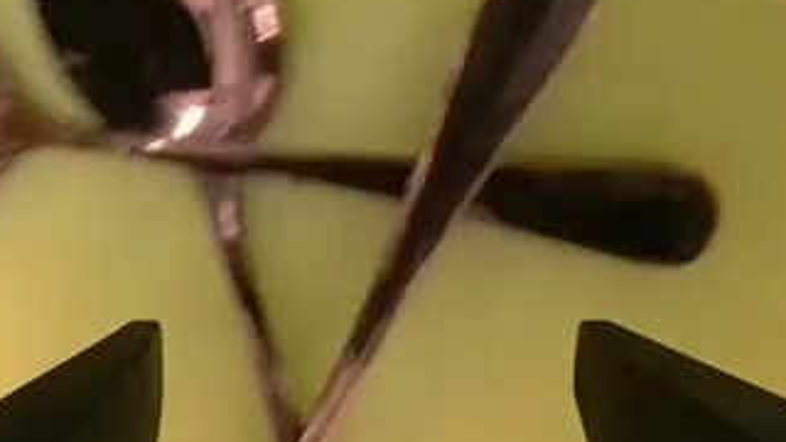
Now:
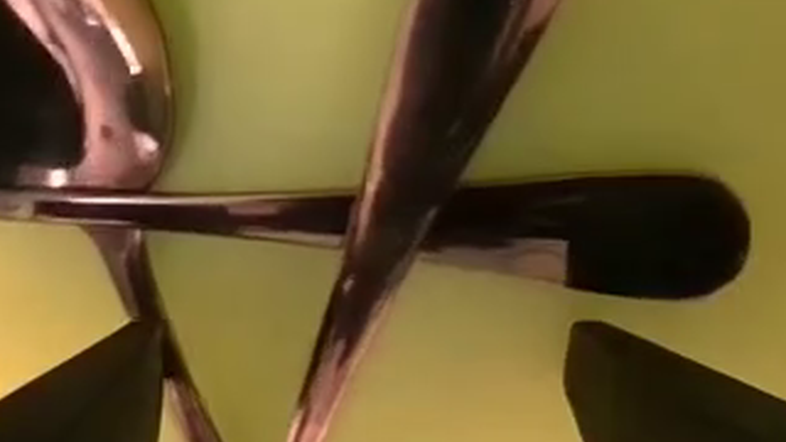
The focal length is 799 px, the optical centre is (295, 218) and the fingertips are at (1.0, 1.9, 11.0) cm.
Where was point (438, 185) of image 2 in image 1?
[474, 169]
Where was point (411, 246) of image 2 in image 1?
[450, 219]
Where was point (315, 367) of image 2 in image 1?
[365, 313]
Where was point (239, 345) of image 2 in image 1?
[307, 276]
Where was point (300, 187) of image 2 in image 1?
[373, 148]
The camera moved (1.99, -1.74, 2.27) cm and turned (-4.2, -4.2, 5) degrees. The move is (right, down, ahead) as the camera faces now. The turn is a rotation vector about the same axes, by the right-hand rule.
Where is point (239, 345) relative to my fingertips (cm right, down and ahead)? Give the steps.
Match in image 1: (307, 276)
Lens distortion: small
With the camera's turn undone = (307, 276) rotated by (4.2, 4.2, -5) degrees = (368, 214)
Disparity in y = 214 - 345 = -131 px
Pixels from centre = 214 - 218 = -4 px
Depth = (focal length · move down - pixels from centre · move ahead) / disparity = (799 · (-1.74) - (-4) · 2.27) / (-131) = (-1390.26 - (-9.08)) / (-131) = -1381.18 / (-131) = 10.5 cm
Right of the camera = (x - centre x) · depth / focal length = (239 - 295) · 10.5 / 799 = -0.7 cm
Down from the camera = (y - centre y) · depth / focal length = (345 - 218) · 10.5 / 799 = 1.7 cm
Offset = (right, down, depth) - fingertips = (-0.7, 1.7, 10.5) - (1.0, 1.9, 11.0) = (-1.7, -0.2, -0.5) cm
Between the fingers? yes
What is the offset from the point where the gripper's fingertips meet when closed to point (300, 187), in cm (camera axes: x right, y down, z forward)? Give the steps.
Match in image 1: (373, 148)
Lens distortion: small
With the camera's turn undone = (373, 148) rotated by (4.2, 4.2, -5) degrees = (425, 78)
Disparity in x = 425 - 300 = 125 px
Pixels from centre = 425 - 295 = 130 px
Depth = (focal length · move right - pixels from centre · move ahead) / disparity = (799 · 1.99 - 130 · 2.27) / 125 = (1590.01 - 295.1) / 125 = 1294.91 / 125 = 10.4 cm
Right of the camera = (x - centre x) · depth / focal length = (300 - 295) · 10.4 / 799 = 0.1 cm
Down from the camera = (y - centre y) · depth / focal length = (187 - 218) · 10.4 / 799 = -0.4 cm
Offset = (right, down, depth) - fingertips = (0.1, -0.4, 10.4) - (1.0, 1.9, 11.0) = (-0.9, -2.3, -0.6) cm
Between the fingers? no
